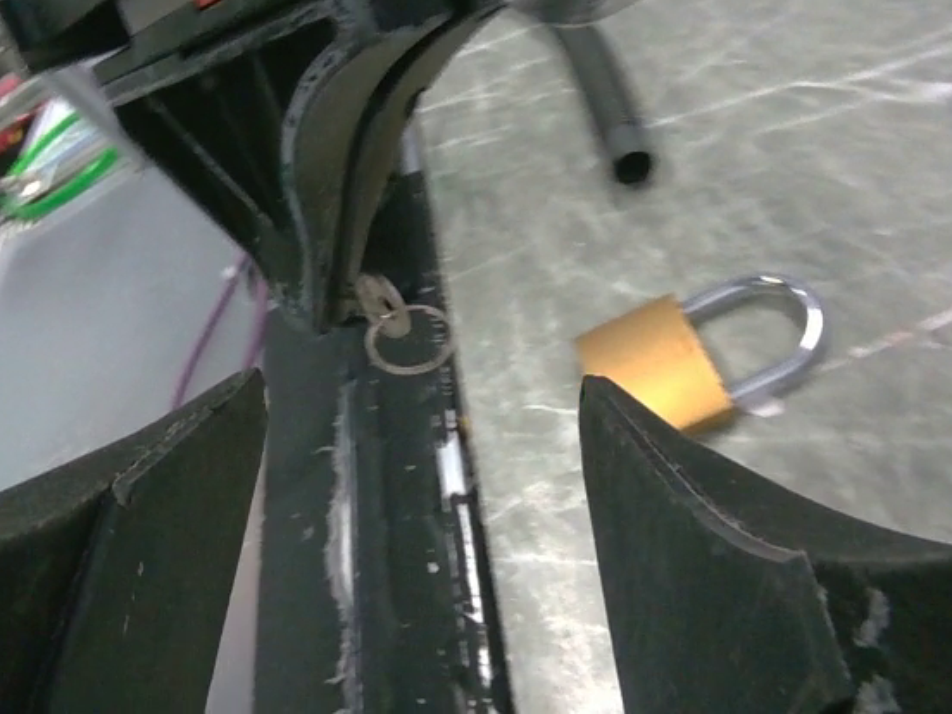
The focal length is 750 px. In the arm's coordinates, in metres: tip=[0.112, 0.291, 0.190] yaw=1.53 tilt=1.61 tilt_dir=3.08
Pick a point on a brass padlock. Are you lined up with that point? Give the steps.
Brass padlock: pixel (670, 363)
Where the gripper would land if it went straight down: (676, 650)
Error right in the picture: about 0.025 m
Error up in the picture: about 0.106 m
Picture right, in the arm's axes = (cos(yaw), sin(yaw)) = (cos(1.53), sin(1.53)) = (0.041, 0.999)
Picture up, in the arm's axes = (-sin(yaw), cos(yaw)) = (-0.999, 0.041)
Move = error right * picture right + error up * picture up = 0.025 * (0.041, 0.999) + 0.106 * (-0.999, 0.041) = (-0.105, 0.029) m
Target = tip + move = (0.112, 0.291) + (-0.105, 0.029) = (0.007, 0.320) m
Distance to move = sqrt((-0.105)^2 + 0.029^2) = 0.109 m
Lined up (within 0.02 m)? 0.109 >= 0.02, so no
